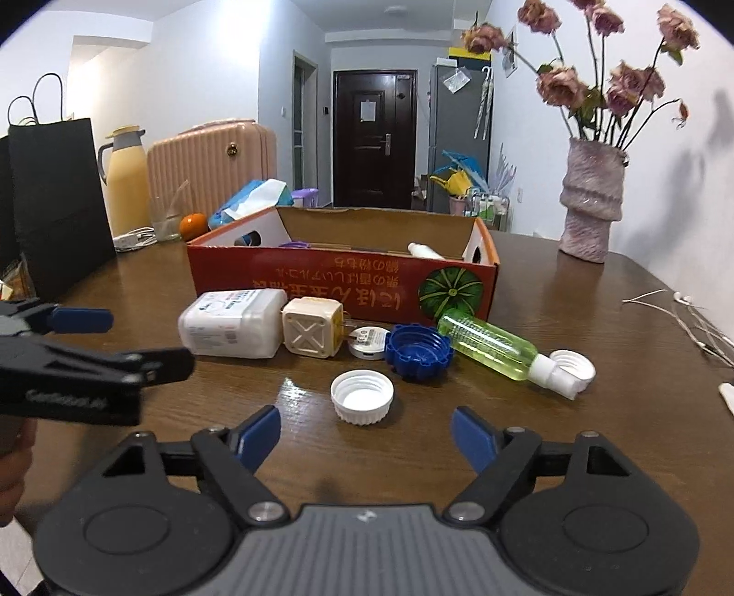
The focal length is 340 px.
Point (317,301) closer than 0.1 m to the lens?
No.

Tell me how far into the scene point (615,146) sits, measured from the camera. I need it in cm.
Around 43.7 cm.

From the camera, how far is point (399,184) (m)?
Around 4.560 m.

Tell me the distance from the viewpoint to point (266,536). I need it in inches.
Close to 1.9 in.

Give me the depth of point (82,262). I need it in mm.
It's 474 mm away.

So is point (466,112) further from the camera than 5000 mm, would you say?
No.

